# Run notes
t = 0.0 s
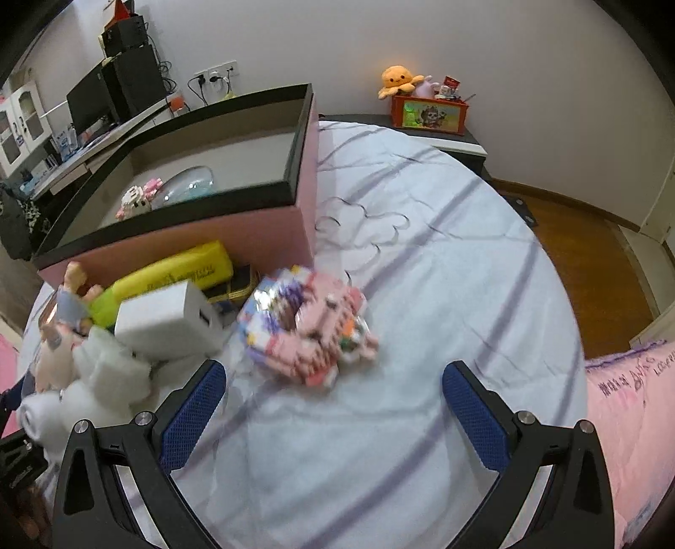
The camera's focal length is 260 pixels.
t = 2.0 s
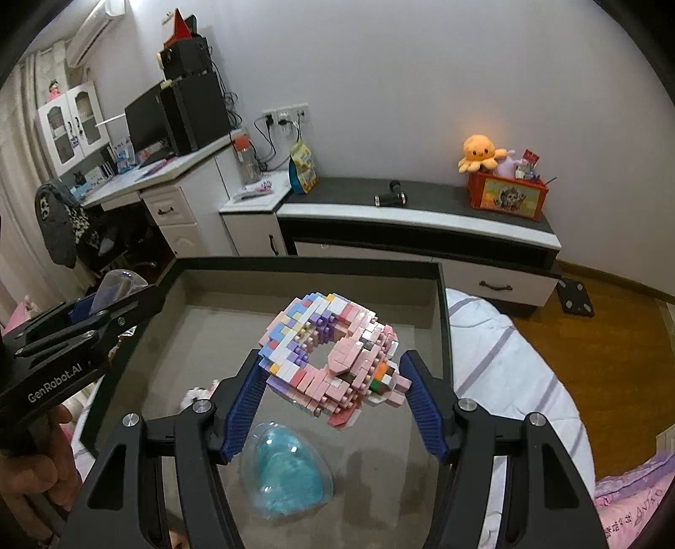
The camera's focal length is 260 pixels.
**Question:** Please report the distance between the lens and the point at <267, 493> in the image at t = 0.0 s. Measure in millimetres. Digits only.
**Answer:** 82

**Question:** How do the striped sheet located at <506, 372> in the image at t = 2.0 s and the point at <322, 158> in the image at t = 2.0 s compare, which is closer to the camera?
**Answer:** striped sheet located at <506, 372> in the image at t = 2.0 s

